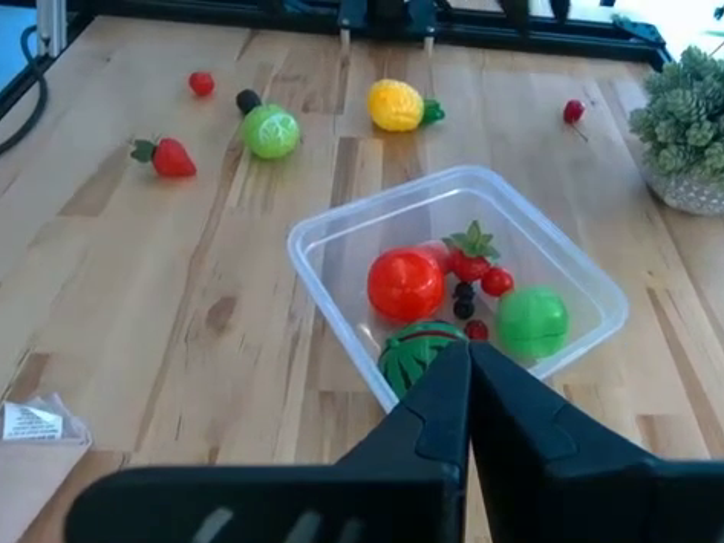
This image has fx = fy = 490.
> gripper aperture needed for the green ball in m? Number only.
0.048
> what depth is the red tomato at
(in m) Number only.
0.327
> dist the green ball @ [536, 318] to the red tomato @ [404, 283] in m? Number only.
0.088
